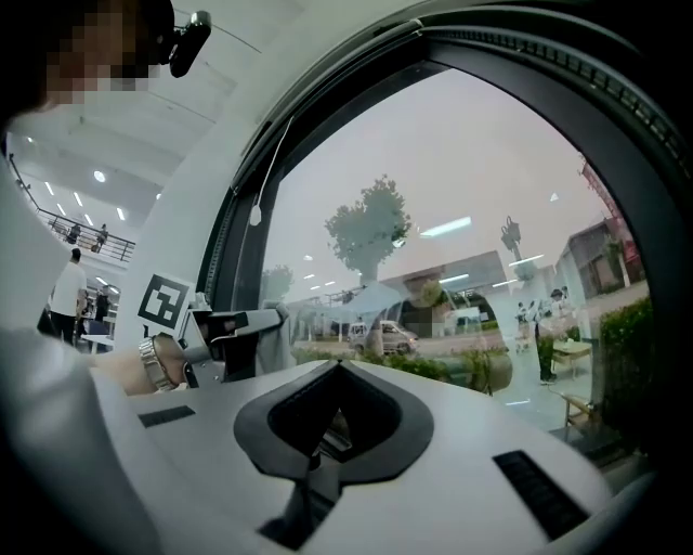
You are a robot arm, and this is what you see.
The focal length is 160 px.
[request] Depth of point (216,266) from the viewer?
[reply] 44.4 cm
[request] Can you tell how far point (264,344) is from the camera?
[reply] 23.8 cm
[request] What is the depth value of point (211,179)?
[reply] 50.9 cm
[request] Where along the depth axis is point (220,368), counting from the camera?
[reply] 16.6 cm
